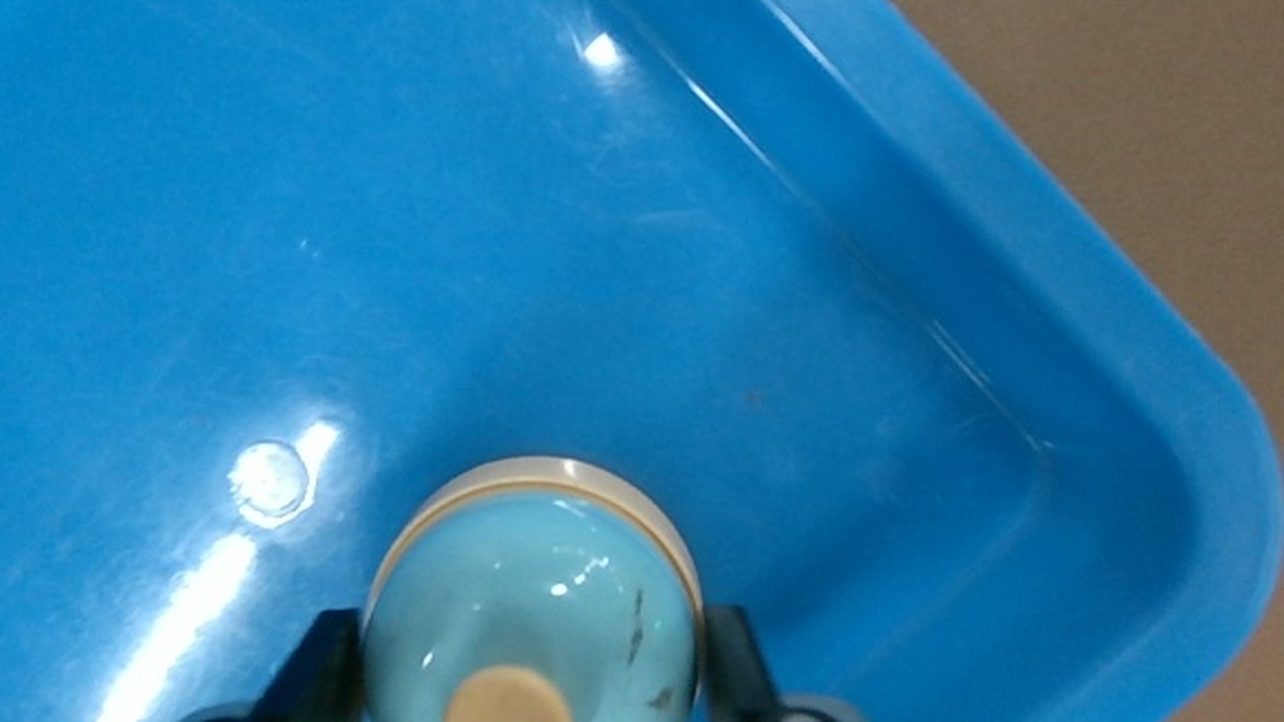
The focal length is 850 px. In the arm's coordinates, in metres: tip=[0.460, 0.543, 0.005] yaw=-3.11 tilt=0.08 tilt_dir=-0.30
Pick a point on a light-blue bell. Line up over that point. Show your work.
Light-blue bell: pixel (532, 646)
Going straight down, the gripper lands at: (530, 641)
Gap right in the picture ≈ 0.004 m
Gap up in the picture ≈ 0.015 m
Picture right, in the arm's axes = (cos(yaw), sin(yaw)) = (cos(-3.11), sin(-3.11)) = (-1.000, -0.032)
Picture up, in the arm's axes = (-sin(yaw), cos(yaw)) = (0.032, -1.000)
Move = gap right × picture right + gap up × picture up = 0.004 × (-1.000, -0.032) + 0.015 × (0.032, -1.000) = (-0.004, -0.015) m
Goal = tip + move = (0.460, 0.543) + (-0.004, -0.015) = (0.456, 0.528) m
Distance to move = √((-0.004)² + (-0.015)²) = 0.016 m
Lined up already (within 0.02 m)? 0.016 < 0.02, so yes
